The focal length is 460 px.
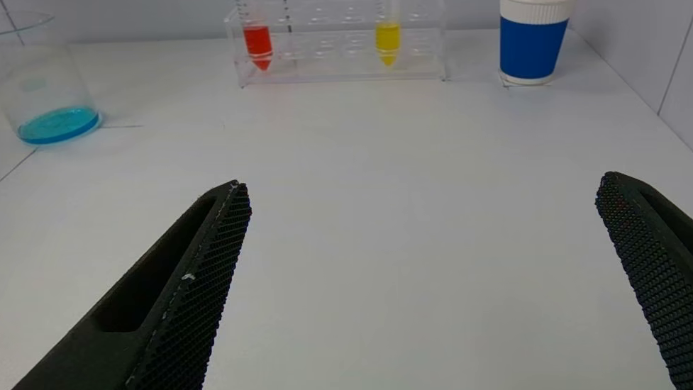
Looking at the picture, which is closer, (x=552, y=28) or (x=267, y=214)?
(x=267, y=214)

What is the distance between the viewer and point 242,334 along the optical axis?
26.5 cm

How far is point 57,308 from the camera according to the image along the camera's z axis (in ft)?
0.97

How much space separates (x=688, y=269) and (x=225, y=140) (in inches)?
16.24

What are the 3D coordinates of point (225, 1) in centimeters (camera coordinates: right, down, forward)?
(-16.8, -27.2, 67.4)

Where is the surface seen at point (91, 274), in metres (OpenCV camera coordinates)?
(-0.167, 0.053, 0.317)

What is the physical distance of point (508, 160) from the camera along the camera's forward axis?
38.1 centimetres

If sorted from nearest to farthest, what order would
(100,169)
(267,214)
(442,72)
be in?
1. (267,214)
2. (100,169)
3. (442,72)

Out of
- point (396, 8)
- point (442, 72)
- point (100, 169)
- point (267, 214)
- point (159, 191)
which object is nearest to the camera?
point (267, 214)

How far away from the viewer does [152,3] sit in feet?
2.24

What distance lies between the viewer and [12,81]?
43.5cm

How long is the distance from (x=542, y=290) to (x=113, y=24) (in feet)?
2.30

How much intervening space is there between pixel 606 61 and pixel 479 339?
440 millimetres

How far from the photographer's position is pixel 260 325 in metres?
0.27

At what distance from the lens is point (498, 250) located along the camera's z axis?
298 millimetres

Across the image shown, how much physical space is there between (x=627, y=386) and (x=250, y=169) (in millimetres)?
314

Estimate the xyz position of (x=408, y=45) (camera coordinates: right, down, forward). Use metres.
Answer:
(0.074, -0.176, 0.543)

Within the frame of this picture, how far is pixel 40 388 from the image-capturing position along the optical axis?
70 mm

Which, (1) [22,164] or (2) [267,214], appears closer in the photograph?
(2) [267,214]

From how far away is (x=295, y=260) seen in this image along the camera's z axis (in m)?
0.31

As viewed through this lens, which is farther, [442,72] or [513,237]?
[442,72]

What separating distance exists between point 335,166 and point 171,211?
0.13 m

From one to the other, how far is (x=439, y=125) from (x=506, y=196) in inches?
4.76
